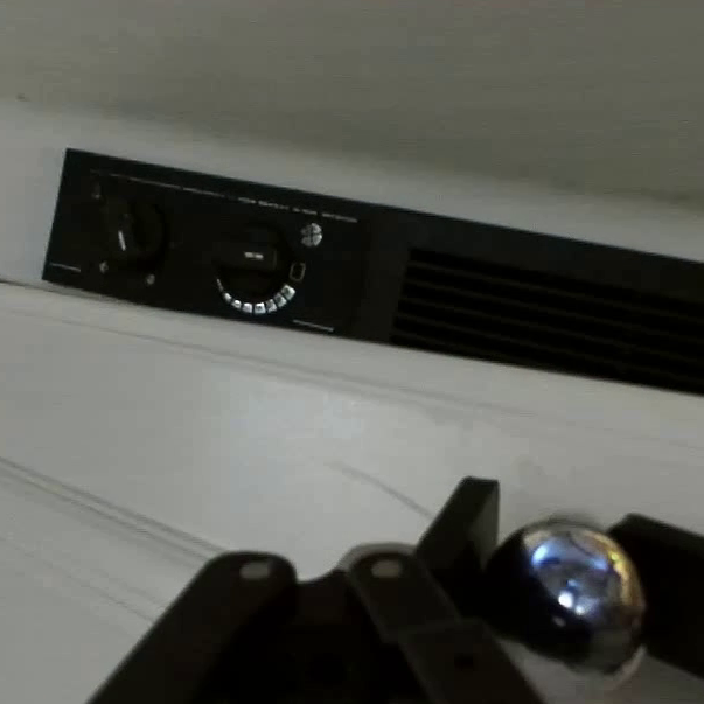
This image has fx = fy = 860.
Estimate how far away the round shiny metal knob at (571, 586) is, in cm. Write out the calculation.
Real size ≈ 2.3 cm
Edge pixels: (542, 652), (597, 530)
Apparent size = sqrt((597 - 542)^2 + (652 - 530)^2) = 134 px
Depth = focal length * real size / apparent size = 860 * 2.3 / 134 = 14.8 cm
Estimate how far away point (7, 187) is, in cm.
34.1
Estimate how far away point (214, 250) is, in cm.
30.0
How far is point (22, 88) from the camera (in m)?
0.32
